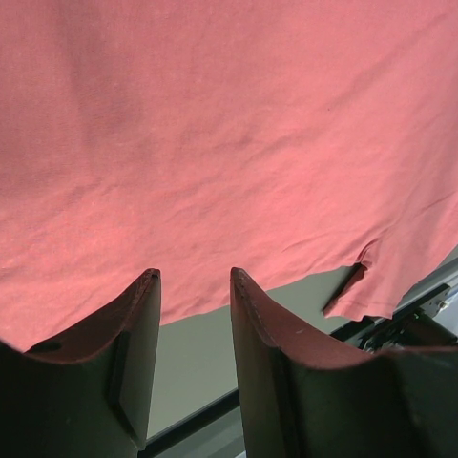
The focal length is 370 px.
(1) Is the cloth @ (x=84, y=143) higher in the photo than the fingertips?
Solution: Yes.
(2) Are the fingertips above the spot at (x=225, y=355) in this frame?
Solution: Yes.
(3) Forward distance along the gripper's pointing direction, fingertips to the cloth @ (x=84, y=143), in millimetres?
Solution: Close to 64 millimetres.
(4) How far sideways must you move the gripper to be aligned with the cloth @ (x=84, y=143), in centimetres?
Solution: Estimate: 5.3 centimetres to the left.
